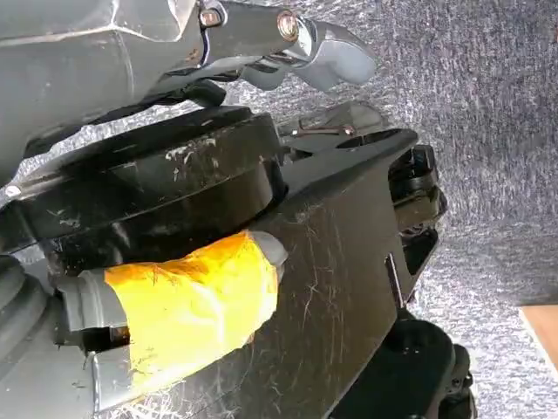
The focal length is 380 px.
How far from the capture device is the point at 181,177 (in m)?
0.146

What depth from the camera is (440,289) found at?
38.84 inches

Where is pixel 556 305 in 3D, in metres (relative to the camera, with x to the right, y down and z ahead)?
(0.684, 0.238, 0.929)

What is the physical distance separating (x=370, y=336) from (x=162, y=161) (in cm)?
16.7

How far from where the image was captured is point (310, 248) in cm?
19.0

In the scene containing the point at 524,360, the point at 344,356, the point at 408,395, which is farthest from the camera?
the point at 524,360

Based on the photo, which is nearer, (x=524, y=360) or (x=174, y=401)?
(x=174, y=401)

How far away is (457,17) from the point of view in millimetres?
757

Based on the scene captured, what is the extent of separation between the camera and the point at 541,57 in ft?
2.458

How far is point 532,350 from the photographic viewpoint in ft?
3.266

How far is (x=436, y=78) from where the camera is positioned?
2.636 ft

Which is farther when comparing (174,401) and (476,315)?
(476,315)

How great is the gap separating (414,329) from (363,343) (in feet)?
0.849

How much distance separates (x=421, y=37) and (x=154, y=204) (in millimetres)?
809

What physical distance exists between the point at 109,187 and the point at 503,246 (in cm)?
97.9

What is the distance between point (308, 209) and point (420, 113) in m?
0.742

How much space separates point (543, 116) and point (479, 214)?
242 millimetres

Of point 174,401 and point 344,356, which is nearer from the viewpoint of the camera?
point 174,401

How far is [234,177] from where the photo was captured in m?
0.165

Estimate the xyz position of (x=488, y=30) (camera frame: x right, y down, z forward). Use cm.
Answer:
(41.9, -35.9, 75.3)

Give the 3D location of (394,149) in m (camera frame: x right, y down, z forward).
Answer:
(0.086, -0.044, 0.281)

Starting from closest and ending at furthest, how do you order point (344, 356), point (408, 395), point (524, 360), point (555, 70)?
point (344, 356) → point (408, 395) → point (555, 70) → point (524, 360)

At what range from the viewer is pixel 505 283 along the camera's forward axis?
94.0 cm
